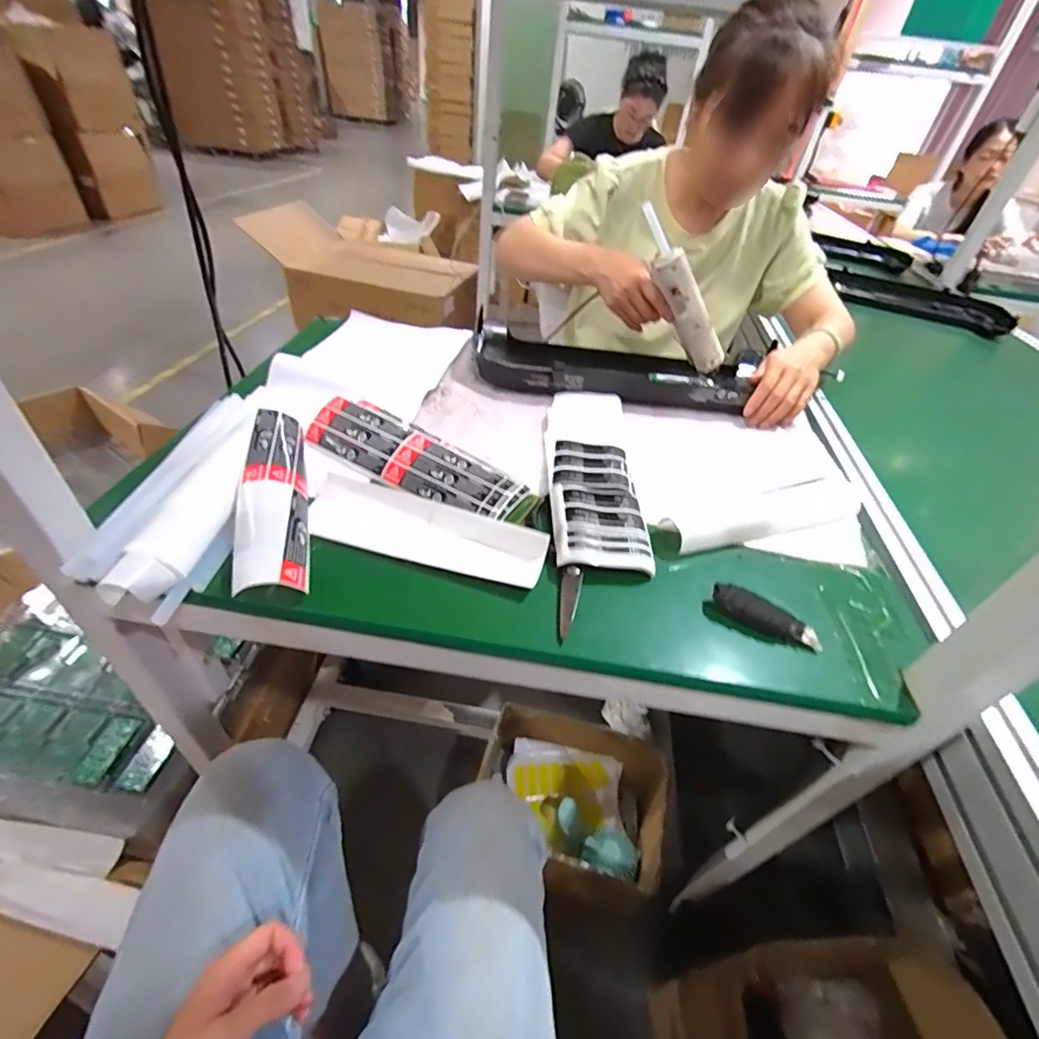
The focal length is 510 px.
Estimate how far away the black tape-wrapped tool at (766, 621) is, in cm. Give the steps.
Edges: (712, 591), (821, 647)
True span across the view ≈ 10.9 cm
Span in the image = √((821 - 712)² + (647 - 591)²) = 123 px
Depth = focal length × true span / span in the image = 510 × 10.9 / 123 = 45.2 cm
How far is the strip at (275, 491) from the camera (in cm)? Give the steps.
Edges: (270, 409), (270, 586)
True span across the view ≈ 17.3 cm
Span in the image = 586 - 409 = 177 px
Depth = focal length × true span / span in the image = 510 × 17.3 / 177 = 49.8 cm
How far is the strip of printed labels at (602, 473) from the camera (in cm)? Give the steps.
Edges: (585, 393), (606, 570)
True span across the view ≈ 20.7 cm
Span in the image = √((606 - 585)² + (570 - 393)²) = 178 px
Depth = focal length × true span / span in the image = 510 × 20.7 / 178 = 59.3 cm
